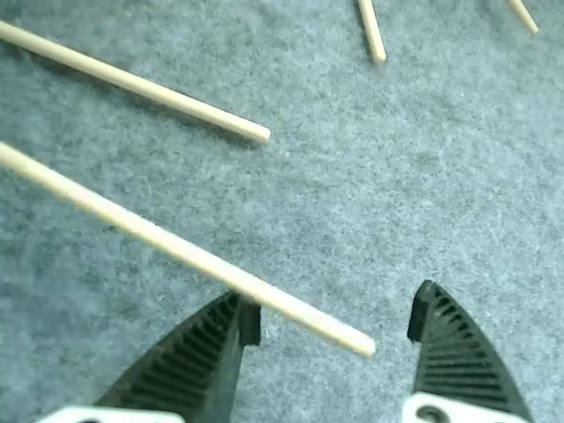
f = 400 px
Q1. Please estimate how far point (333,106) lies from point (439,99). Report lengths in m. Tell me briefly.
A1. Straight-line distance, point (333,106) to point (439,99): 0.060 m.

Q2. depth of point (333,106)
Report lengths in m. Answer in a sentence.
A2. The photo places point (333,106) at a depth of 0.188 m.

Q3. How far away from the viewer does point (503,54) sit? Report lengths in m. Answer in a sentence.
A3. From where the picture was taken, point (503,54) is about 0.227 m away.

